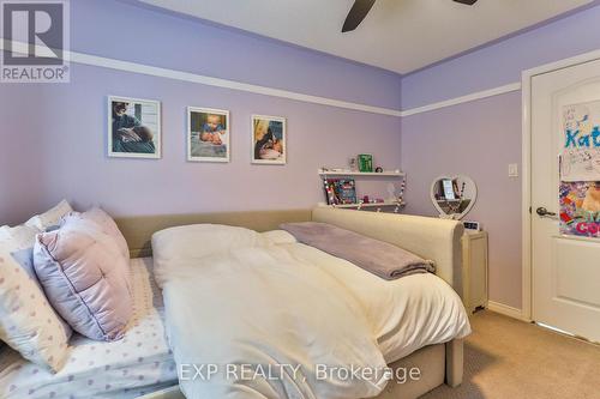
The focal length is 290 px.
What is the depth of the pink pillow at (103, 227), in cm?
166.3
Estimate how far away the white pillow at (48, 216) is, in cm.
155.6
